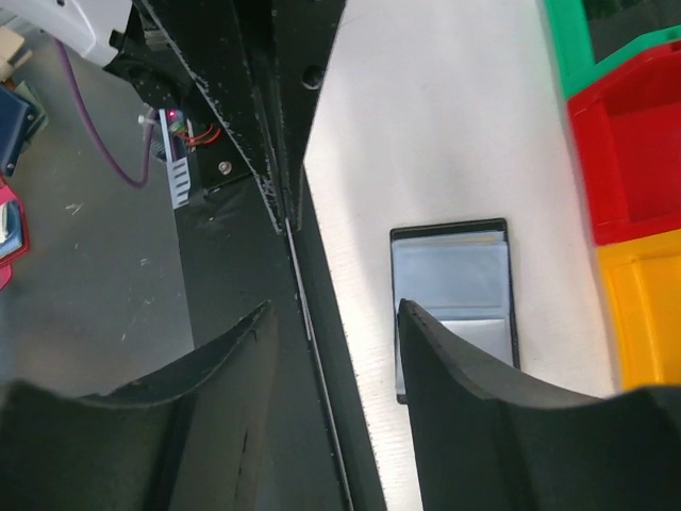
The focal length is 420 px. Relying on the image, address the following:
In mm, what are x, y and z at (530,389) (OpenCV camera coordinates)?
(34, 23, 74)

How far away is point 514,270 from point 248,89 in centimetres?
28.9

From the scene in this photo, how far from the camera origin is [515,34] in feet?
1.239

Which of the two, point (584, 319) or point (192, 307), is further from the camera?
point (192, 307)

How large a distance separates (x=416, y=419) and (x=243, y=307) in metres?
0.336

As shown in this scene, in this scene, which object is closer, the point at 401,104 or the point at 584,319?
the point at 584,319

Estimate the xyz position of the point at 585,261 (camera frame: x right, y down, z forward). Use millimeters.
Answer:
(199, 1, 336)

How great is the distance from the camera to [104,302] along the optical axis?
488 millimetres

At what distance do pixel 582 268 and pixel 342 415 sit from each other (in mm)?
245

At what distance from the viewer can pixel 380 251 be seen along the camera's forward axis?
39.3 centimetres

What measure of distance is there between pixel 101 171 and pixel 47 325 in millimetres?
203

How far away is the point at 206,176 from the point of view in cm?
45.7

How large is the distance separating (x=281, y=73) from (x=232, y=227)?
328 mm

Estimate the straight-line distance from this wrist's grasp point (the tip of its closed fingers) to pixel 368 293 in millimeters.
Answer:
245

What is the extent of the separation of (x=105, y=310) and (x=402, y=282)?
0.355 m

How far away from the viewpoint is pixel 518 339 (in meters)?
0.345

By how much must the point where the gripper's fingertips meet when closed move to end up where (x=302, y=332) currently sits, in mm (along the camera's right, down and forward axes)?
(-37, 53, 256)

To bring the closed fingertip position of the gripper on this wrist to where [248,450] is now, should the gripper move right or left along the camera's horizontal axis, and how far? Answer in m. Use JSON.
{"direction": "left", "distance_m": 0.022}

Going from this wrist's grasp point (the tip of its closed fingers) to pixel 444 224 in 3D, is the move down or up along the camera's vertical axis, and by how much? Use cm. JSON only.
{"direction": "up", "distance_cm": 5.1}

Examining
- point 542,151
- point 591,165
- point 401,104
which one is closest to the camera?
point 591,165

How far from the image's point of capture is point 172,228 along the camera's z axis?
1.544 feet

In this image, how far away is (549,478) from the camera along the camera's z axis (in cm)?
5.0

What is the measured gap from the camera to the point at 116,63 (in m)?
0.341

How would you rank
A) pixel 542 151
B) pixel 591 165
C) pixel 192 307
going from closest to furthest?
pixel 591 165
pixel 542 151
pixel 192 307

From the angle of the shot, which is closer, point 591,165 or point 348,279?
point 591,165

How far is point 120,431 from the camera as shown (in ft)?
0.149

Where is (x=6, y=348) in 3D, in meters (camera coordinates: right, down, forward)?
(-0.433, 0.114, 0.531)
